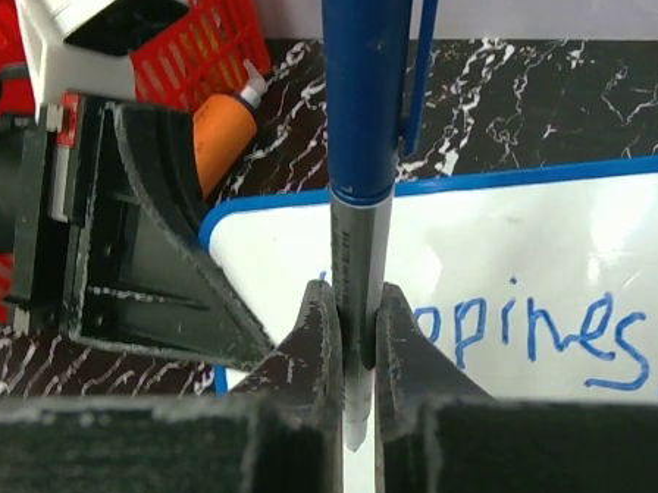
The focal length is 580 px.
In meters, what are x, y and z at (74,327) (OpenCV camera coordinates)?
(-0.103, 0.033, 0.241)

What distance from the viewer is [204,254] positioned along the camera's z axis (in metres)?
0.243

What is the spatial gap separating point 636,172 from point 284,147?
15.49 inches

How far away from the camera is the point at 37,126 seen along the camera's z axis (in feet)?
0.725

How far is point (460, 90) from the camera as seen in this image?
52.6 cm

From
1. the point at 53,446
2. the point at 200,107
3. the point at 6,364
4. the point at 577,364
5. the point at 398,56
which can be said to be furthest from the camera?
the point at 200,107

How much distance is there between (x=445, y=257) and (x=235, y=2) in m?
0.451

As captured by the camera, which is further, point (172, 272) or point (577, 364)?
point (172, 272)

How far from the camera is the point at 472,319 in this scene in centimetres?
22.8

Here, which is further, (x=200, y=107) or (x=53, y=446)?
(x=200, y=107)

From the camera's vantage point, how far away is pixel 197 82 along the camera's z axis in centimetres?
57.3

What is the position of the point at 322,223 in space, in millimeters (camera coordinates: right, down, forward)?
(-3, -10, 254)

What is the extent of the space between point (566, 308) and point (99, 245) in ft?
0.607

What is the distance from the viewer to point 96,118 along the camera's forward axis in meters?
0.224

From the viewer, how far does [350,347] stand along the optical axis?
0.419 ft

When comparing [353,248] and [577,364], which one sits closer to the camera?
[353,248]

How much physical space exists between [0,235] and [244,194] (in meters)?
0.292

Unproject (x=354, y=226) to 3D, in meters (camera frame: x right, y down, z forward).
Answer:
(0.004, -0.003, 0.098)

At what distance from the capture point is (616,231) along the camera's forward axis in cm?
20.6

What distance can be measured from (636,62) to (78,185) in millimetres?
456

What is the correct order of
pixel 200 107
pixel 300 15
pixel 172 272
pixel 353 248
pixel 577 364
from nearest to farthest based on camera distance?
pixel 353 248 < pixel 577 364 < pixel 172 272 < pixel 200 107 < pixel 300 15

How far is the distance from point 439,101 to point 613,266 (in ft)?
1.141

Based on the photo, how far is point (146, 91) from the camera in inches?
20.99
